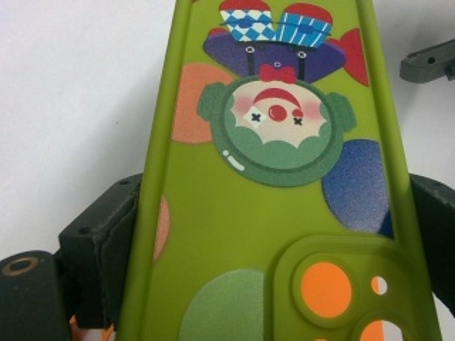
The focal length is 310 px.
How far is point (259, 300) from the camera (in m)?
0.068
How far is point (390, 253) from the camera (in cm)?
7.3
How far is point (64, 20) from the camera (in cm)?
21.4
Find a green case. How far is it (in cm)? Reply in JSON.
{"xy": [277, 255], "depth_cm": 7.2}
